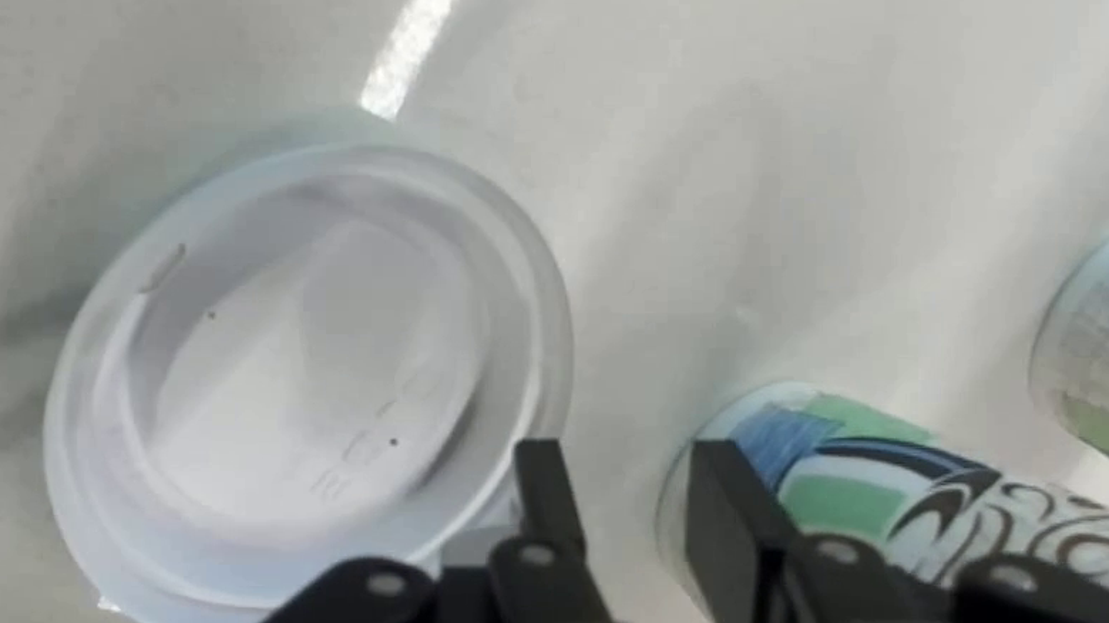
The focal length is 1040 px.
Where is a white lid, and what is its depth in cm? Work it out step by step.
Position in the image: (312, 370)
Endpoints: (45, 482), (554, 263)
Apparent size = sqrt((554 - 45)^2 + (482 - 263)^2) = 554 px
Real size ≈ 10.2 cm
Depth = focal length * real size / apparent size = 1040 * 10.2 / 554 = 19.1 cm
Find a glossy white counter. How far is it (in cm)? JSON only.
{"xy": [782, 26], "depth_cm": 20.4}
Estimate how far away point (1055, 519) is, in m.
0.18
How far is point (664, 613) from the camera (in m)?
0.27
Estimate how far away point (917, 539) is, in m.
0.19
